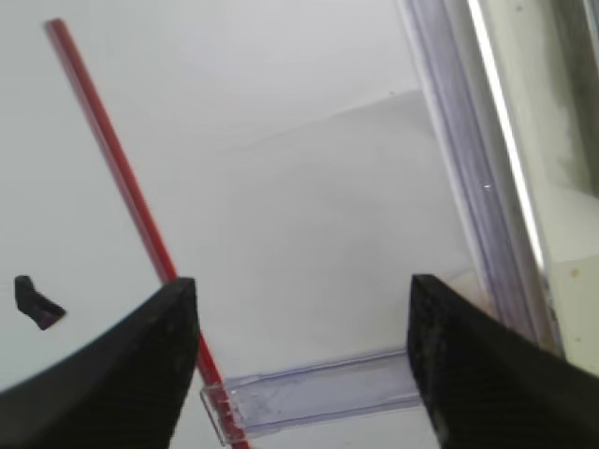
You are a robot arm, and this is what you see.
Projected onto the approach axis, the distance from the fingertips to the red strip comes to 13.6 centimeters.
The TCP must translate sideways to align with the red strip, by 10.7 centimeters to the left.
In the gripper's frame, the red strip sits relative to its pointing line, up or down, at 3.4 centimeters up.
